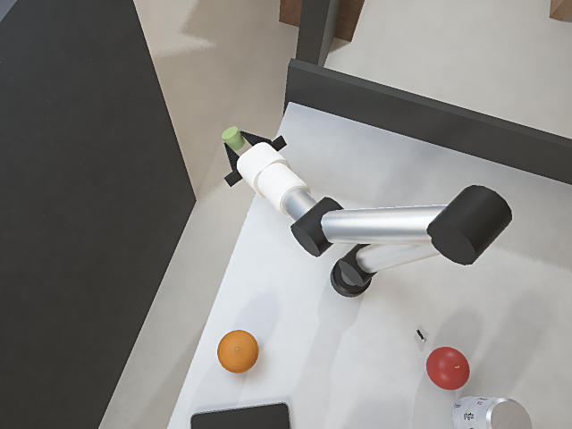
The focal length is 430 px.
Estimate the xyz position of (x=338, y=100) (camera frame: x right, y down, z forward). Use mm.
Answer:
(108, -235, 877)

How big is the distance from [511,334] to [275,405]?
44.0 centimetres

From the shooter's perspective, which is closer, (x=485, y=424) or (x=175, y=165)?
(x=485, y=424)

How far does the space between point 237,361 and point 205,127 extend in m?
1.35

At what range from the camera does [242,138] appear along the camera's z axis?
774mm

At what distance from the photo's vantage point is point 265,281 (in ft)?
2.54

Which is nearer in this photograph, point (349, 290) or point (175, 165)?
point (349, 290)

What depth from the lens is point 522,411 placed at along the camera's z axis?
0.60 m

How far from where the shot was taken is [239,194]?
1729mm

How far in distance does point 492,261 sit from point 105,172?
813mm

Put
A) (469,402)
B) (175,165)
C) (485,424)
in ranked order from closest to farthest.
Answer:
(485,424) → (469,402) → (175,165)

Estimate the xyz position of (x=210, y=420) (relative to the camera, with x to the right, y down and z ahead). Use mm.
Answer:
(-120, 327, 676)

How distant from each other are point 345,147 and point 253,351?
1.487 ft

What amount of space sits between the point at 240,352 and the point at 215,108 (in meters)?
1.41

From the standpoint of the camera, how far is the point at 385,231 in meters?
0.46

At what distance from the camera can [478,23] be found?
7.137 feet

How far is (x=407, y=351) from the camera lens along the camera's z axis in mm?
744

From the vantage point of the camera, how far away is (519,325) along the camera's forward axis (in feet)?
2.54

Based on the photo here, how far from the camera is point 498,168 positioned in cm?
89.8

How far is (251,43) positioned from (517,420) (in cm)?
187.2

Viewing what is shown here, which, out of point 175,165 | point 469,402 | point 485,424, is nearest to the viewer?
point 485,424

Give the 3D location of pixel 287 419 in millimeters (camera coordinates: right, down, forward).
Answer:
(2, 329, 684)

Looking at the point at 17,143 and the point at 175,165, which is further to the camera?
the point at 175,165
